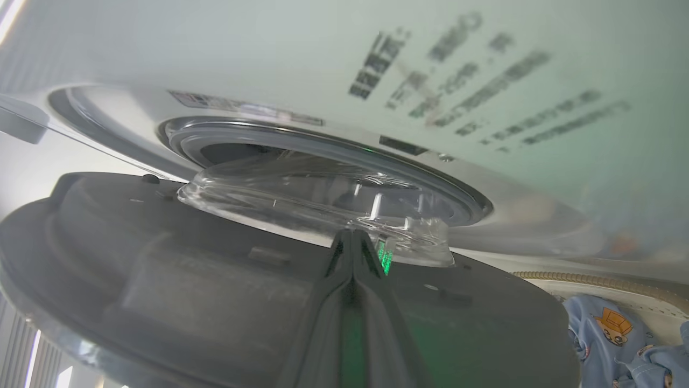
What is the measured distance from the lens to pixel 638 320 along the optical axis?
0.331 m

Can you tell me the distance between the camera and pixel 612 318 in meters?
0.343

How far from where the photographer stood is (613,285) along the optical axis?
0.295 meters

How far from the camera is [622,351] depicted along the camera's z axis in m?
0.320

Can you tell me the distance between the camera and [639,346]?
31.6cm

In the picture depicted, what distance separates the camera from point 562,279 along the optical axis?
35.6cm
